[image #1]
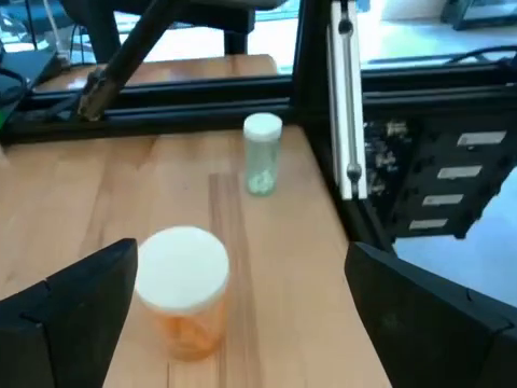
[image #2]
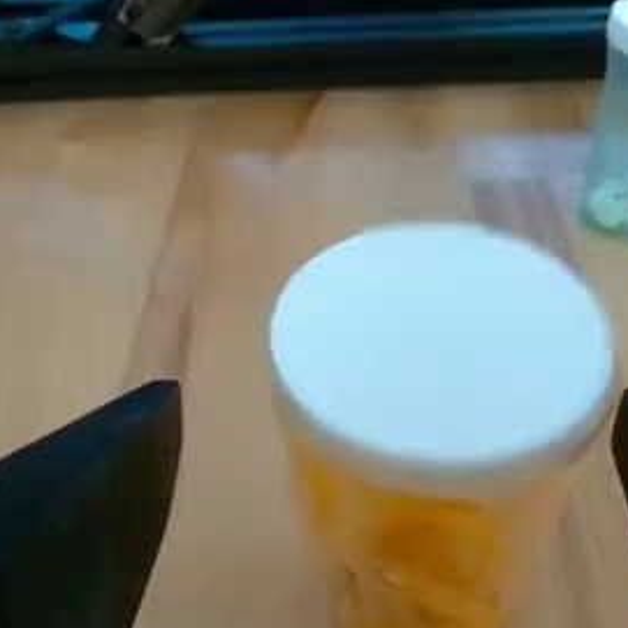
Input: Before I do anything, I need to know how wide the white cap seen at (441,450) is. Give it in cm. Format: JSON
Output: {"answer_cm": 4.4}
